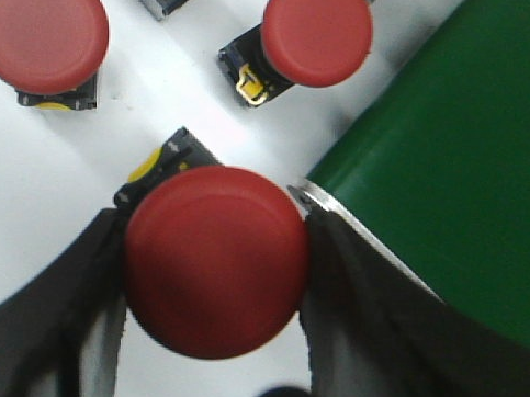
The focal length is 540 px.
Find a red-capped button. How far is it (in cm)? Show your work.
Pixel: (317, 20)
Endpoints: (261, 29), (371, 29)
Apparent size = 371 - 261 = 110 px
Physical size: about 3.7 cm
Depth = focal length * physical size / apparent size = 540 * 3.7 / 110 = 18.2 cm
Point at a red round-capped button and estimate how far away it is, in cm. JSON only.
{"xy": [42, 20], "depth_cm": 16.2}
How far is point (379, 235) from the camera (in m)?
0.182
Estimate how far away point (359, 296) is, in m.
0.087
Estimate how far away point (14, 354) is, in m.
0.065
